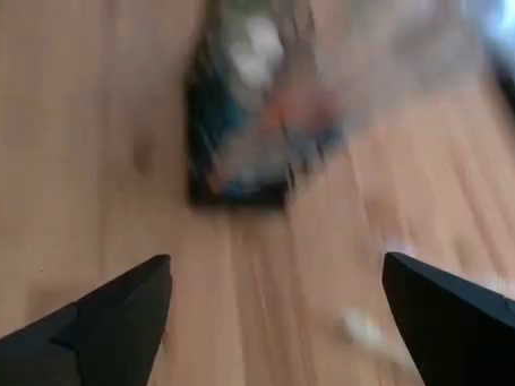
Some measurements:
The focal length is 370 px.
How far is the caddy at pixel 242,125 displaced sideways from the gripper fingers?
15 mm to the left
How far is it, along the gripper's heading, from the fingertips to the caddy at pixel 242,125?
A) 18 mm
B) 65 mm
C) 34 mm
D) 123 mm
D)
